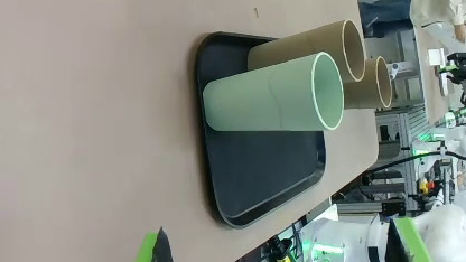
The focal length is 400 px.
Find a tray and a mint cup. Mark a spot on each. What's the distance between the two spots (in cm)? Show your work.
Tray: pixel (262, 184), depth ≈ 59.3 cm
Mint cup: pixel (275, 106), depth ≈ 43.6 cm
Offset in the image plane ≈ 12.6 cm
Depth offset = 59.3 − 43.6 = 15.7 cm
Distance = √(offset in the image plane² + depth offset²) = √(12.6² + 15.7²) = 20.1 cm
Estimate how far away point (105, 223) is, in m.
0.355
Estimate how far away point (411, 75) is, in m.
2.519
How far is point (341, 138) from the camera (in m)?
0.884
